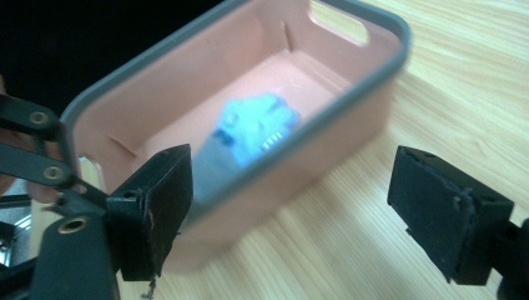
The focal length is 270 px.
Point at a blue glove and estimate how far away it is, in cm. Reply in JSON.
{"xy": [252, 128], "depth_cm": 25.8}
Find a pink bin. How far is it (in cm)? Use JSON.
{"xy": [348, 118], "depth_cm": 19.2}
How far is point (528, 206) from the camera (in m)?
0.183
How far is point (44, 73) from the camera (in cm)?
48.1
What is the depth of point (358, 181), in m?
0.228
